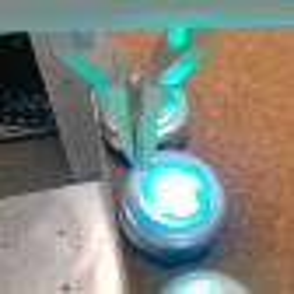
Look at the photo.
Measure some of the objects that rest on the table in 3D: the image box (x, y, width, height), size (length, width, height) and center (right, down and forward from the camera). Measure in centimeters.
- round silver push light: [119, 150, 109, 109], [6.5, 6.1, 4.5], [1.7, 4.1, 23.7] cm

